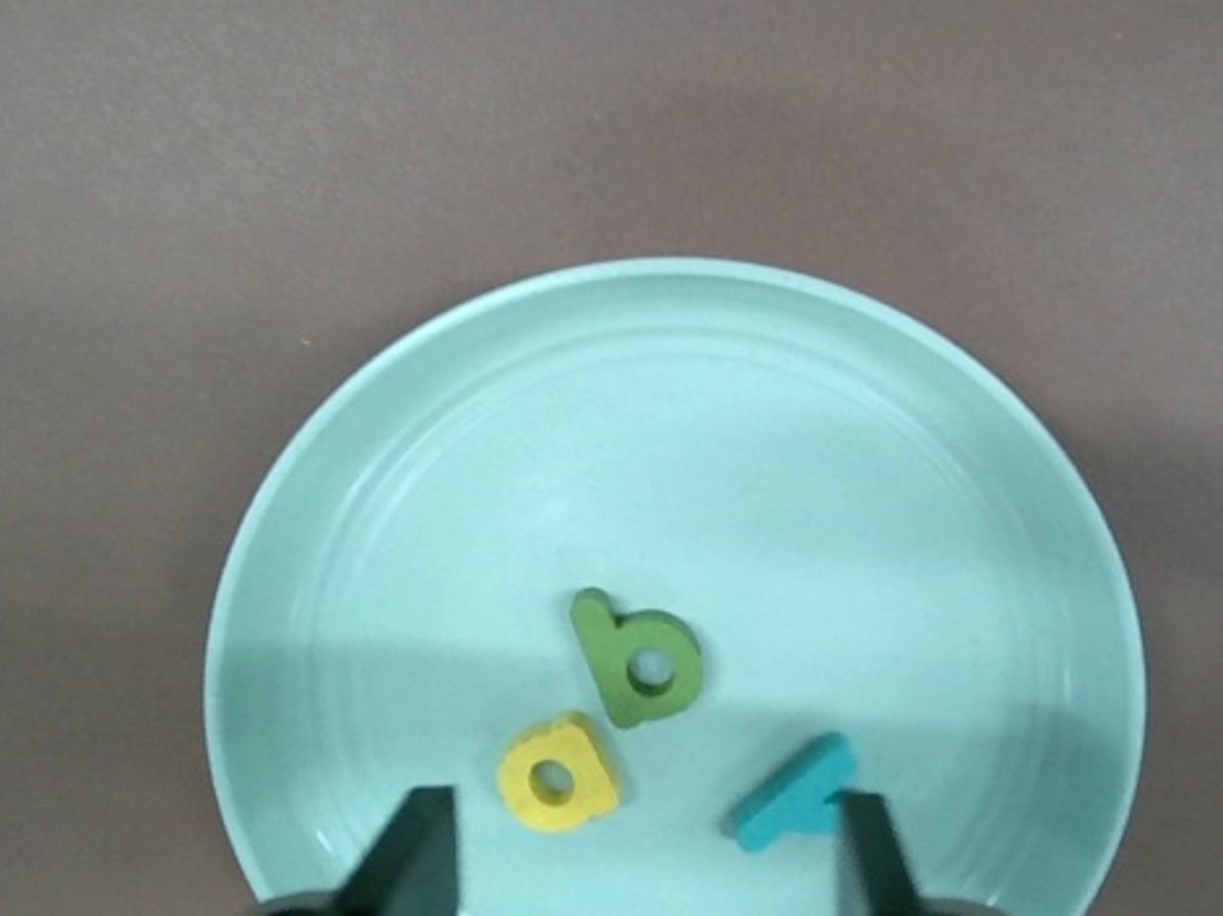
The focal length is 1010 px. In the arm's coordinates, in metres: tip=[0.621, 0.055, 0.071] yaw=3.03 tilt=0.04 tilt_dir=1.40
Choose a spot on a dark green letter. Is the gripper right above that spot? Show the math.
Dark green letter: at (638, 662)
Where the gripper would land: (669, 693)
Error right in the image ≈ -0.007 m
Error up in the image ≈ 0.006 m
Image right, in the arm's axes = (cos(yaw), sin(yaw)) = (cos(3.03), sin(3.03)) = (-0.994, 0.111)
Image up, in the arm's axes = (-sin(yaw), cos(yaw)) = (-0.111, -0.994)
Move = error right * image right + error up * image up = -0.007 * (-0.994, 0.111) + 0.006 * (-0.111, -0.994) = (0.006, -0.007) m
Target = tip + move = (0.621, 0.055) + (0.006, -0.007) = (0.627, 0.048) m
Distance to move = sqrt(0.006^2 + (-0.007)^2) = 0.009 m
Lined up (within 0.02 m)? 0.009 < 0.02, so yes
